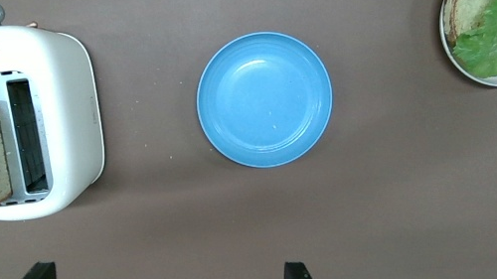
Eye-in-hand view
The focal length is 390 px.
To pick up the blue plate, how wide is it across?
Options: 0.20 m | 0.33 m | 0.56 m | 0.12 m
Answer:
0.20 m
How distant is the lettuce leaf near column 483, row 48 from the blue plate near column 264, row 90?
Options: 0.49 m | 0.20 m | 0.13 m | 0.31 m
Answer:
0.31 m
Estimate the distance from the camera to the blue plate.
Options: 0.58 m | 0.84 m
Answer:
0.58 m
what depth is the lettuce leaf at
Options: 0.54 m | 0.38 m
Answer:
0.54 m
